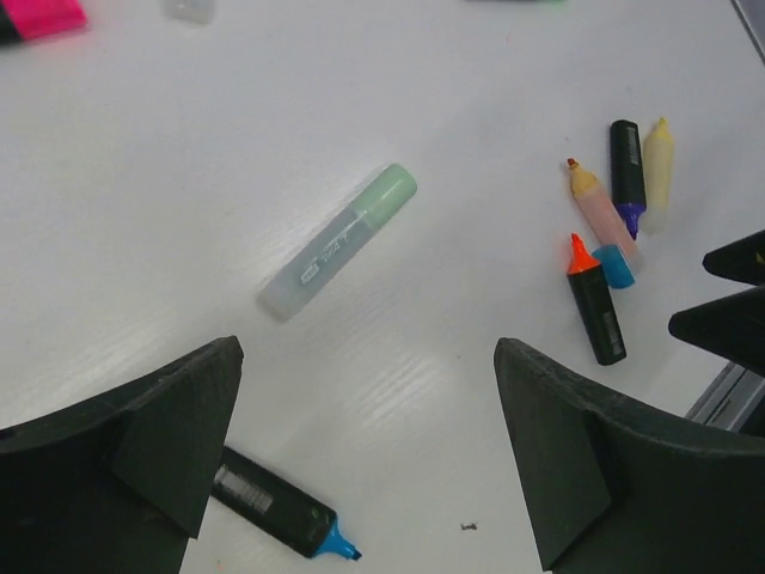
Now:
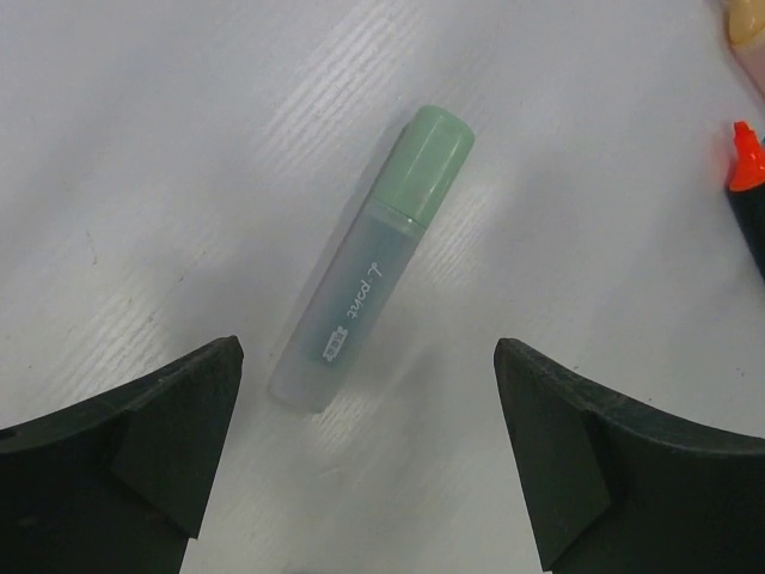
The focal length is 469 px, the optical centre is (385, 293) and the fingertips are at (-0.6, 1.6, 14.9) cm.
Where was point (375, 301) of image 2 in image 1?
[340, 257]
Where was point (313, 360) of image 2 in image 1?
[294, 279]
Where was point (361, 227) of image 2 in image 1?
[346, 213]
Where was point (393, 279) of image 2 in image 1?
[354, 249]
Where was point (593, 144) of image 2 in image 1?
[488, 220]
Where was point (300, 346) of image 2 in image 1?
[287, 271]
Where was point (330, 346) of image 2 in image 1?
[306, 274]
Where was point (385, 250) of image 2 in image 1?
[355, 230]
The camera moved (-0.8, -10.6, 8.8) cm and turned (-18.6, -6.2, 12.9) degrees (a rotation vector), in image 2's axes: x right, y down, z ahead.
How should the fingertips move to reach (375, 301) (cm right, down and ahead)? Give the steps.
In image 1: (340, 257)
Lens distortion: small
Corrected for the turn = (340, 257) rotated by (18.6, 6.2, -12.9) degrees = (364, 102)
Shift in y = 102 - 301 = -199 px
Pixels from centre = 102 - 293 = -191 px
Depth = (focal length × move down - pixels from centre × move ahead) / shift = (469 × (-10.6) - (-191) × 8.8) / (-199) = (-4971.4 - (-1680.8)) / (-199) = -3290.6 / (-199) = 16.5 cm
Right of the camera = (x - centre x) × depth / focal length = (375 - 385) × 16.5 / 469 = -0.4 cm
Down from the camera = (y - centre y) × depth / focal length = (301 - 293) × 16.5 / 469 = 0.3 cm
Offset = (right, down, depth) - fingertips = (-0.4, 0.3, 16.5) - (-0.6, 1.6, 14.9) = (0.2, -1.3, 1.6) cm
Between the fingers? no
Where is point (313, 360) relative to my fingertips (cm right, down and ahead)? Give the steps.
In image 1: (294, 279)
Lens distortion: small
Corrected for the turn = (294, 279) rotated by (18.6, 6.2, -12.9) degrees = (324, 139)
Shift in y = 139 - 360 = -221 px
Pixels from centre = 139 - 293 = -154 px
Depth = (focal length × move down - pixels from centre × move ahead) / shift = (469 × (-10.6) - (-154) × 8.8) / (-221) = (-4971.4 - (-1355.2)) / (-221) = -3616.2 / (-221) = 16.4 cm
Right of the camera = (x - centre x) × depth / focal length = (313 - 385) × 16.4 / 469 = -2.5 cm
Down from the camera = (y - centre y) × depth / focal length = (360 - 293) × 16.4 / 469 = 2.3 cm
Offset = (right, down, depth) - fingertips = (-2.5, 2.3, 16.4) - (-0.6, 1.6, 14.9) = (-1.9, 0.7, 1.5) cm
Between the fingers? maybe
